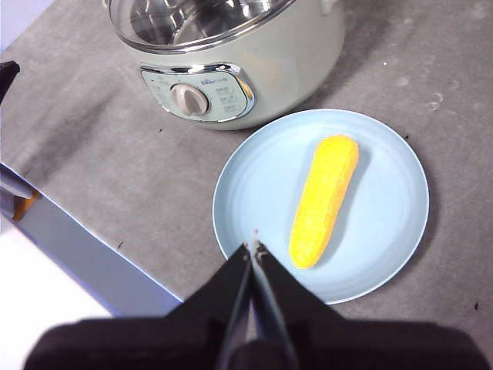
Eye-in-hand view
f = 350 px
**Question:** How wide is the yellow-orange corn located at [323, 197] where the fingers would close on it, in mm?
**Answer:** 38mm

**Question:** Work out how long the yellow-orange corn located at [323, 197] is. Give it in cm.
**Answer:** 13.0cm

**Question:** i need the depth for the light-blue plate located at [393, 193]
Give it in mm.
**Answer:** 326mm

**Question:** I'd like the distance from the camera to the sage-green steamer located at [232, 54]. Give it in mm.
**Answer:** 310mm

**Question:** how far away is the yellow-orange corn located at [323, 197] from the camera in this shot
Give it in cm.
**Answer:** 30.7cm

